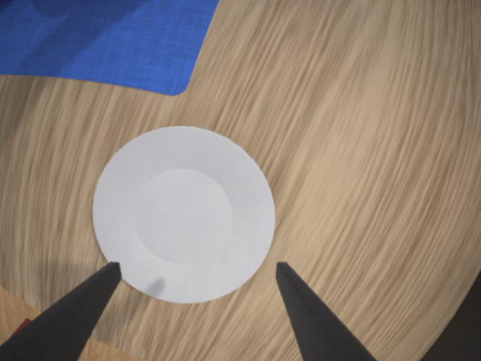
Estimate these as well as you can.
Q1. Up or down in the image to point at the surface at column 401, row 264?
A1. To point straight at the surface at column 401, row 264, the robot's hand shifts in its camera picture down.

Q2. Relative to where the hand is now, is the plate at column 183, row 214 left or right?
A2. The plate at column 183, row 214 is positioned to the gripper's left.

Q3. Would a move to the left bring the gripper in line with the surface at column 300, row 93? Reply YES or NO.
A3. NO.

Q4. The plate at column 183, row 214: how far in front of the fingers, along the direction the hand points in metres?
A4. Counting only the direction the gripper points, the plate at column 183, row 214 is ahead of the jaw tips by 0.127 m.

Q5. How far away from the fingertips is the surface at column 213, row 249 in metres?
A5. Right now, the surface at column 213, row 249 is 0.135 m from the gripper tips.

